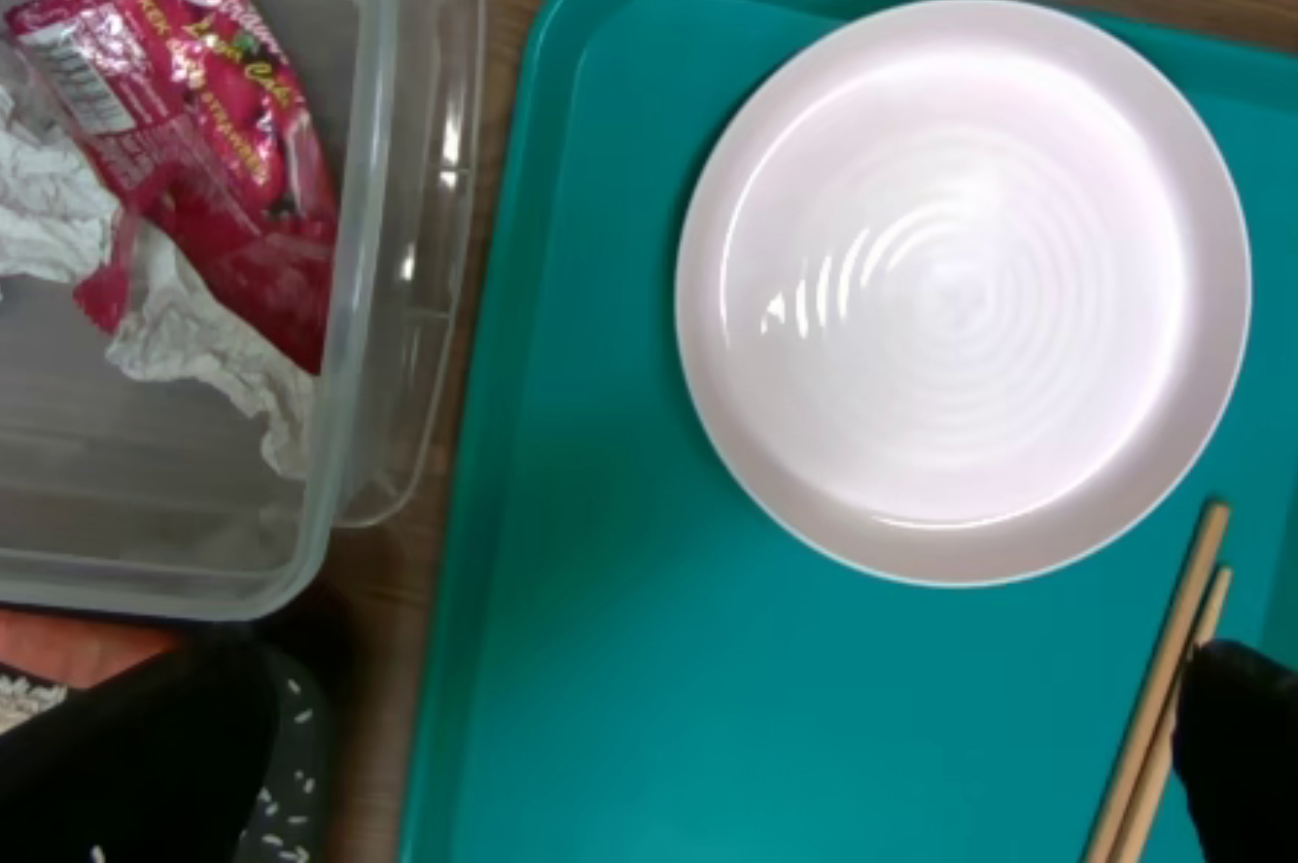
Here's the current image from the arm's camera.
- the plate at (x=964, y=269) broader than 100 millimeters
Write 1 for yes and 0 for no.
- 1
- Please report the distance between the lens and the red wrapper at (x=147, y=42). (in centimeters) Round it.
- 27 centimeters from the camera.
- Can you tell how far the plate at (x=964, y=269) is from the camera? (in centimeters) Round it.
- Somewhere near 32 centimeters.
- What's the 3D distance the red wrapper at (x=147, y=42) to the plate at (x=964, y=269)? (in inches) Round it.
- ~10 inches
